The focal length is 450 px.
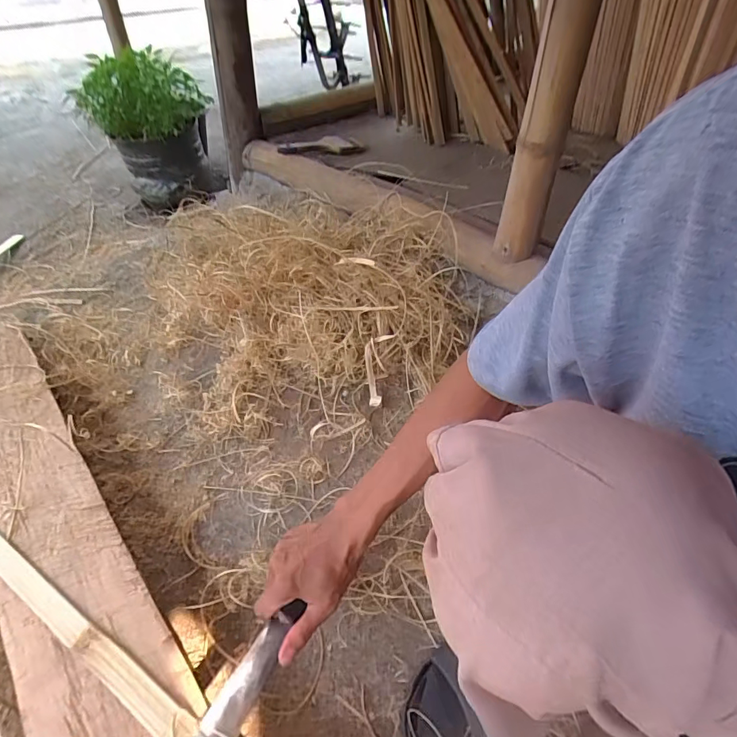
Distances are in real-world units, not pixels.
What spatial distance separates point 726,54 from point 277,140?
94.8 centimetres

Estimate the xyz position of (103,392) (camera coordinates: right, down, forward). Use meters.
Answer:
(-0.452, 0.042, 0.773)

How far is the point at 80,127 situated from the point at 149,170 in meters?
0.785

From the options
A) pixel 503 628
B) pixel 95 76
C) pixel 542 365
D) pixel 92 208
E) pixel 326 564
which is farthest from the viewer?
pixel 92 208

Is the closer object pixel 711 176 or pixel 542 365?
pixel 711 176

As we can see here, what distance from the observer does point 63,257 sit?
113.6 cm

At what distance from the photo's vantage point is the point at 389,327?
82.1cm

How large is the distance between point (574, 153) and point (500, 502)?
114.5cm

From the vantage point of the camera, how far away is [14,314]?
0.887 m

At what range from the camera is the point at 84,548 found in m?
0.510

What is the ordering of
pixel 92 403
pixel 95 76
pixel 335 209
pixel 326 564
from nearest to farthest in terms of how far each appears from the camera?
pixel 326 564 < pixel 92 403 < pixel 335 209 < pixel 95 76

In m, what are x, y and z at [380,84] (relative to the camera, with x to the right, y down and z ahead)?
(0.034, -0.789, 1.258)

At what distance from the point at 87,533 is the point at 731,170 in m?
0.642

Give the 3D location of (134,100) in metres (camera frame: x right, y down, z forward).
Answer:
(-0.573, -0.656, 1.108)

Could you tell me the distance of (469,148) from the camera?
3.743 ft

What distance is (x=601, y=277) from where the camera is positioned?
254 mm

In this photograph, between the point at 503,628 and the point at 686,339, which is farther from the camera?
the point at 686,339

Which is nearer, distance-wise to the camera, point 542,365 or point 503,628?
point 503,628

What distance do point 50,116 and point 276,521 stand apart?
2144 mm

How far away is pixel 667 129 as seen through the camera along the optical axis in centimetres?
21.2

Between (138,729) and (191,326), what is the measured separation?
0.608 metres

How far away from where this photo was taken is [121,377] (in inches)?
31.44

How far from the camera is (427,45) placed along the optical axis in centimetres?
120.8
